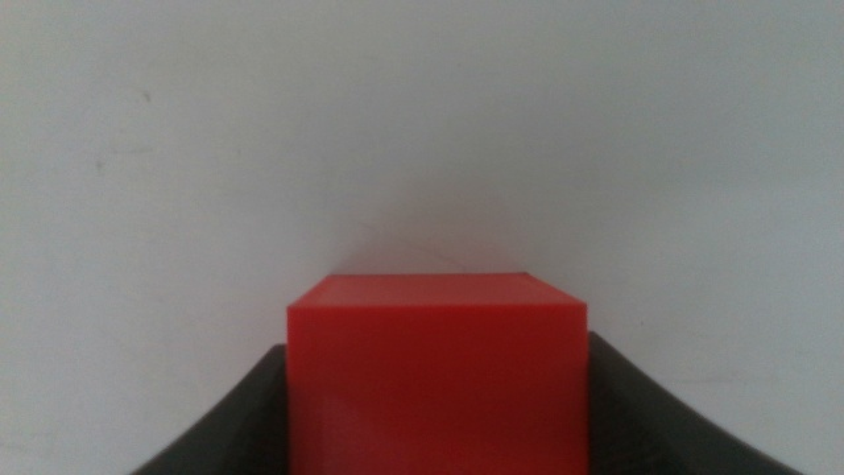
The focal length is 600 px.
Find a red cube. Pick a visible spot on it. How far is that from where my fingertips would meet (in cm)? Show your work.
Where the fingertips would meet: at (447, 384), depth ≈ 11.9 cm
Red cube: at (438, 358), depth ≈ 10.2 cm
Forward = object depth - fingertip depth = 10.2 - 11.9 = -1.7 cm
Right of the fingertips ≈ -0.2 cm
Down from the fingertips ≈ -0.9 cm
Total distance = √(forward² + right² + down²) = √((-1.7)² + (-0.2)² + (-0.9)²) = 1.9 cm
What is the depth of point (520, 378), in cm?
10.3
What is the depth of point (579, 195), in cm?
14.8
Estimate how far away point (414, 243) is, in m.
0.148
